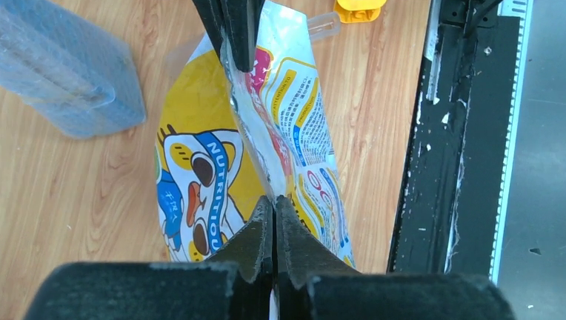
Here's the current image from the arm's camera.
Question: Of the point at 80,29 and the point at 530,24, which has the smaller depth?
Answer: The point at 80,29

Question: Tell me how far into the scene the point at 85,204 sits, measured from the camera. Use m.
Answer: About 0.408 m

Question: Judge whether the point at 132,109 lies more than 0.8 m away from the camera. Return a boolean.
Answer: False

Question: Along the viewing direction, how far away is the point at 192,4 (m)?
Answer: About 0.433 m

